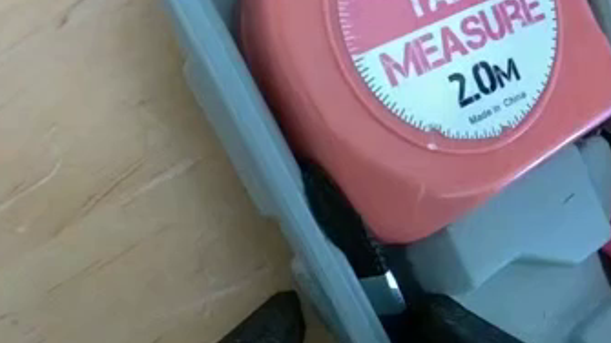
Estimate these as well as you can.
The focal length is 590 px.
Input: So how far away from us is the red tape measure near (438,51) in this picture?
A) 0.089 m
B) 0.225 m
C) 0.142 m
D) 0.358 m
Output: A
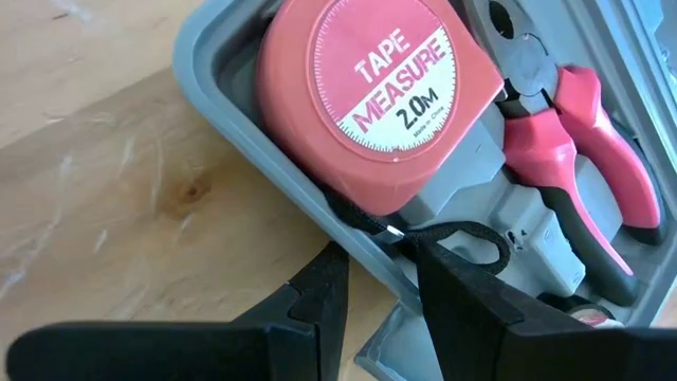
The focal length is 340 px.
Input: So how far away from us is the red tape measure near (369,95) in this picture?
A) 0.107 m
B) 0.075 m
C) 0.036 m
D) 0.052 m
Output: B
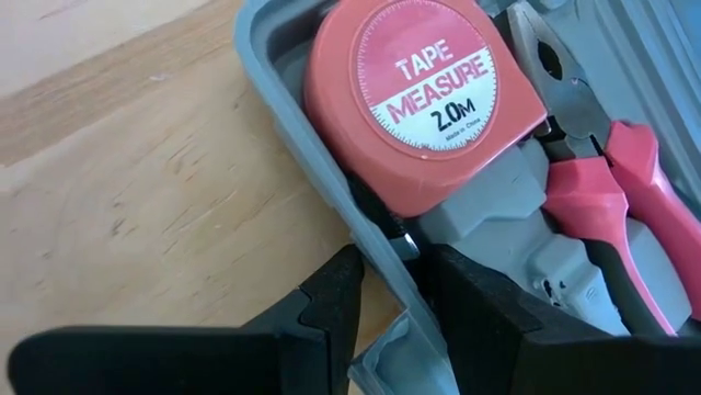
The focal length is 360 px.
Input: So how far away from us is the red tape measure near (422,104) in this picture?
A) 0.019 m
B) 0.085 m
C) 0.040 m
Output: B
